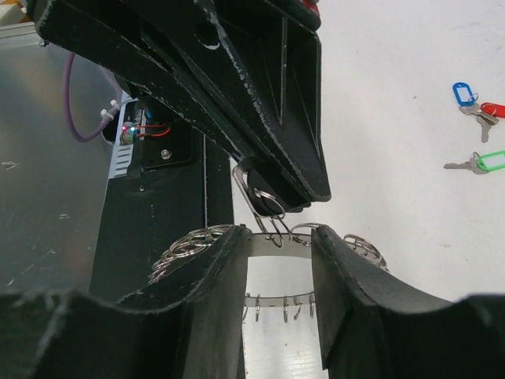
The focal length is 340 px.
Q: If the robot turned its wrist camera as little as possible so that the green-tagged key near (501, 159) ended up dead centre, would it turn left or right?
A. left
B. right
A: B. right
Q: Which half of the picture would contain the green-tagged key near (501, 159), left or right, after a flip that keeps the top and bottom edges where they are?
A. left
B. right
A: A. left
